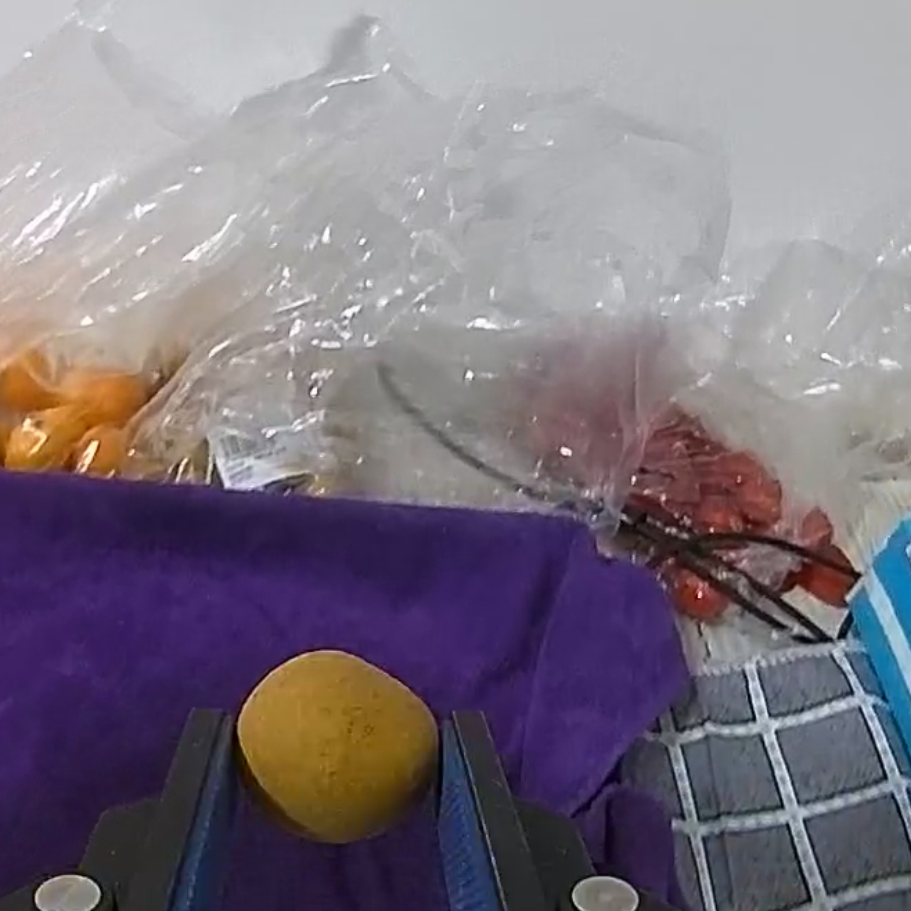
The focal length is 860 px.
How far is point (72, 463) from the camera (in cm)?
38.4
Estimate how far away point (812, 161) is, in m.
0.375
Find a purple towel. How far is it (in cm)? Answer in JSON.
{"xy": [8, 655], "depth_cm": 31.3}
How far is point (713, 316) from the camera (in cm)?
39.0
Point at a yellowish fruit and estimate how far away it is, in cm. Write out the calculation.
Location: (338, 749)
Opposite edges: (260, 682), (406, 808)
Apparent span = sqrt((406 - 260)^2 + (808 - 682)^2) = 193 px
True span: about 2.6 cm
Distance from the camera = focal length * true span / apparent span = 860 * 2.6 / 193 = 11.6 cm
